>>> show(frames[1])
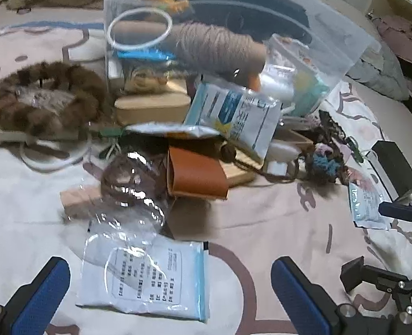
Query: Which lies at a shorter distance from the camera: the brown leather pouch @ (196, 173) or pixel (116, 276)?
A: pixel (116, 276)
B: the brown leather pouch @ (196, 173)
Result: A
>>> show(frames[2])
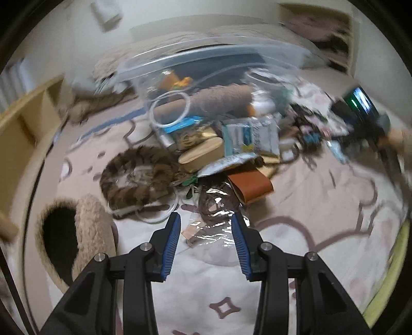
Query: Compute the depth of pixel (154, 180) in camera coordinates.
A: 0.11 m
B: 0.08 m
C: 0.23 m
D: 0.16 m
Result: C
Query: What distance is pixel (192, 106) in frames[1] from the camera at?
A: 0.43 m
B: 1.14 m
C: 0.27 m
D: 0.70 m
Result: C
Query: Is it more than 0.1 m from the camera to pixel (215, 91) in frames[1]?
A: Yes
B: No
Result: A
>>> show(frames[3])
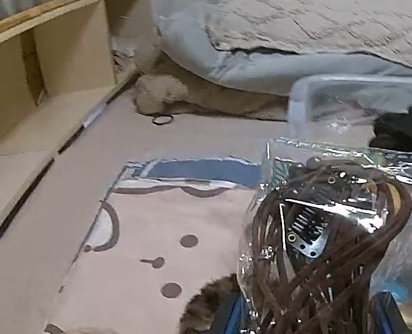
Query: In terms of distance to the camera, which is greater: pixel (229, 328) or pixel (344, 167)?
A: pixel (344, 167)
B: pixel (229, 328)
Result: A
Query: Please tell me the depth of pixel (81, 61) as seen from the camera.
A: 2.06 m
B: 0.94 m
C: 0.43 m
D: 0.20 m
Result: B
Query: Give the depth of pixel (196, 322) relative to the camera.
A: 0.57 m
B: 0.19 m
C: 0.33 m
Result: C
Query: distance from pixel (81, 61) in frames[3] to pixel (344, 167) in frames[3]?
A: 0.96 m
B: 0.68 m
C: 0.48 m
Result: A
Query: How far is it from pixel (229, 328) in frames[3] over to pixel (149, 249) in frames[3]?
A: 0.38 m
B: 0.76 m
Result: A
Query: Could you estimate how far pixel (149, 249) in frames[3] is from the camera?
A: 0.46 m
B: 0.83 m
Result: A
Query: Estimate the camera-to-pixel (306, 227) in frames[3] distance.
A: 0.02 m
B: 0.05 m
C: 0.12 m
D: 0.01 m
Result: C
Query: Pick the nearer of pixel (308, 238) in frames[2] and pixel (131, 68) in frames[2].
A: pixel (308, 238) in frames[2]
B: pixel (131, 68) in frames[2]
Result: B
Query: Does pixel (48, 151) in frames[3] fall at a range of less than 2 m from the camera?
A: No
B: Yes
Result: B
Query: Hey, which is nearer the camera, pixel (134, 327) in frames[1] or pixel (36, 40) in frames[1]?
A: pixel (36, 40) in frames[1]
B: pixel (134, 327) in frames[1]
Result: B
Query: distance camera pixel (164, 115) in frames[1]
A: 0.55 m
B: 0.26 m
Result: B
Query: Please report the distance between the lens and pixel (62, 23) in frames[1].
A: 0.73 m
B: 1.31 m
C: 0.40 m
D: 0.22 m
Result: C
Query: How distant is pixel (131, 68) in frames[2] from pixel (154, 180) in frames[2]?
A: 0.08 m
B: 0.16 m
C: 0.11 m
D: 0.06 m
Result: B
